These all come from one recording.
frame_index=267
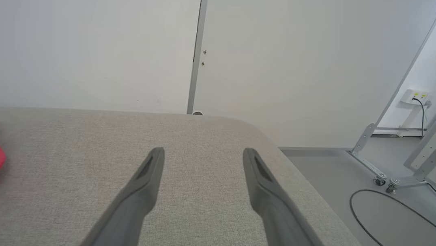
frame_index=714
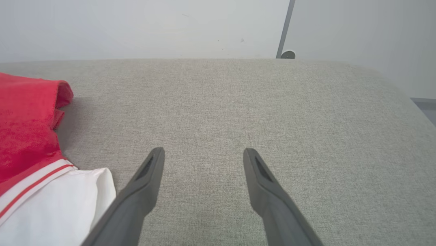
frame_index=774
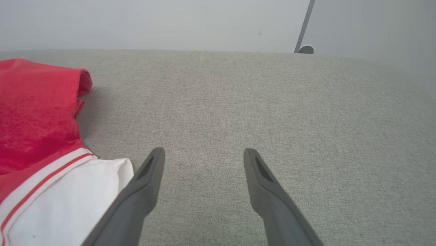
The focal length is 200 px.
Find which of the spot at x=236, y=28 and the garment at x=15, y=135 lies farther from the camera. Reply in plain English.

Between the spot at x=236, y=28 and the garment at x=15, y=135, the object deeper in the scene is the spot at x=236, y=28.

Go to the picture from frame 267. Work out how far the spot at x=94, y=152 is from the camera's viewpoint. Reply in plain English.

The picture puts the spot at x=94, y=152 at a depth of 28.6 centimeters.

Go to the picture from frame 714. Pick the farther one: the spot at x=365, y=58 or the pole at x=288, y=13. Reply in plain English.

Between the spot at x=365, y=58 and the pole at x=288, y=13, the more distant from the lens is the spot at x=365, y=58.

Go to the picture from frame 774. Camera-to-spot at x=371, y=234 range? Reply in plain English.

The range from the camera to the spot at x=371, y=234 is 17.8 centimeters.

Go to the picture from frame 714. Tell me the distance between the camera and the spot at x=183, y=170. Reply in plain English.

The spot at x=183, y=170 appears at a camera distance of 20.6 centimeters.

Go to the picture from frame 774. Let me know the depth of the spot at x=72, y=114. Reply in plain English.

The camera sees the spot at x=72, y=114 at a depth of 18.5 centimeters.

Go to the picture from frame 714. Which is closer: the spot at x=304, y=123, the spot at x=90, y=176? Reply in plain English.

Depth-wise, of the spot at x=304, y=123 and the spot at x=90, y=176, the nearer is the spot at x=90, y=176.

